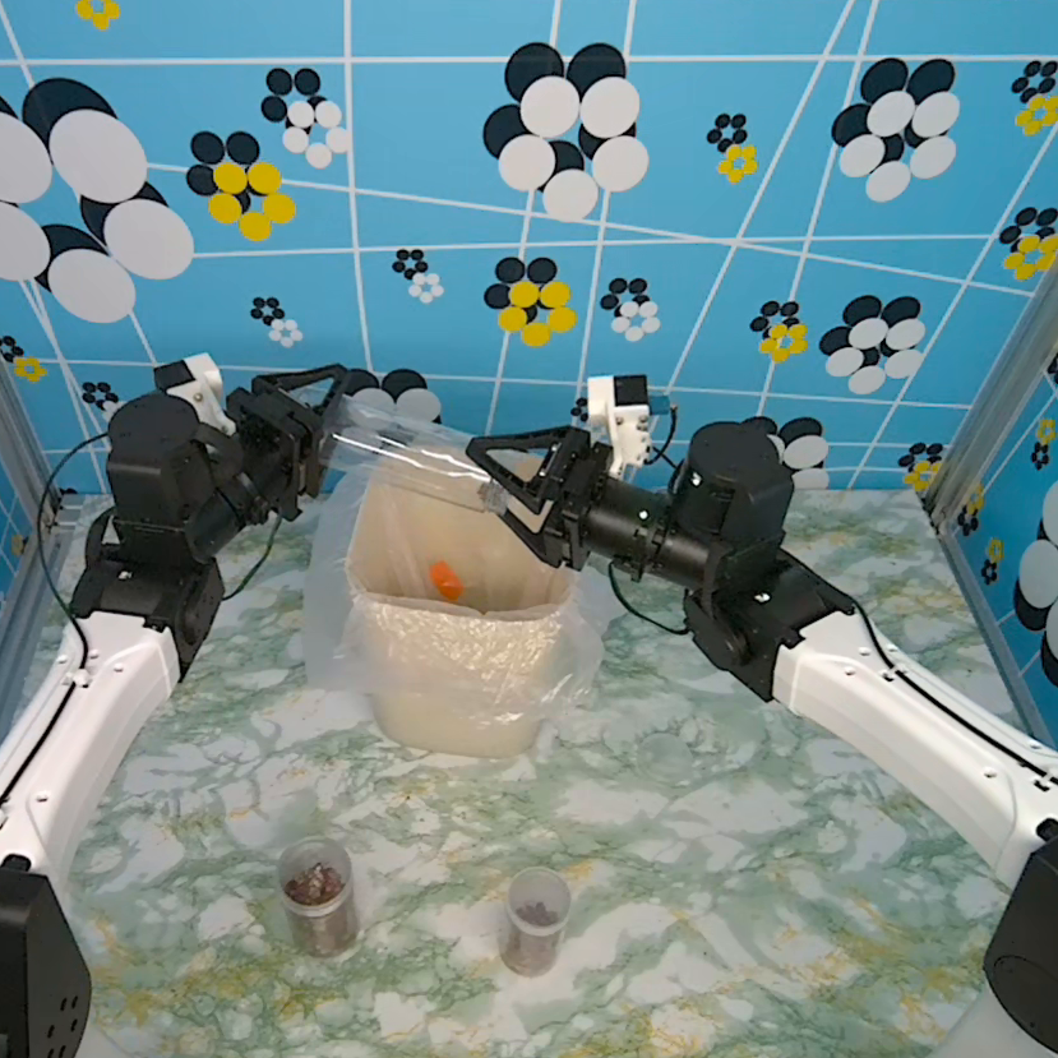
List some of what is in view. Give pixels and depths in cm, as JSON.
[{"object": "middle small tea jar", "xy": [536, 920], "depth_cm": 77.0}, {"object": "left clear tea jar", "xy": [317, 872], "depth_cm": 84.3}]
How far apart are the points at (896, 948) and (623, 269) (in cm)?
73.2
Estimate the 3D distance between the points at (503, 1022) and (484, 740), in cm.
28.0
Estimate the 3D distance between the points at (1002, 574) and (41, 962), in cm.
115.2
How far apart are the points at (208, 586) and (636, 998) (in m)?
0.543
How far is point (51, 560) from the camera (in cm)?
119.4
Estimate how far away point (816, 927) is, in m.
0.879
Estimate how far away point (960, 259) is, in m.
1.004
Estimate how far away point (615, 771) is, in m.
0.985
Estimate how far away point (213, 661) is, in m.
1.075
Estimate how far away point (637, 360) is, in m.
1.108
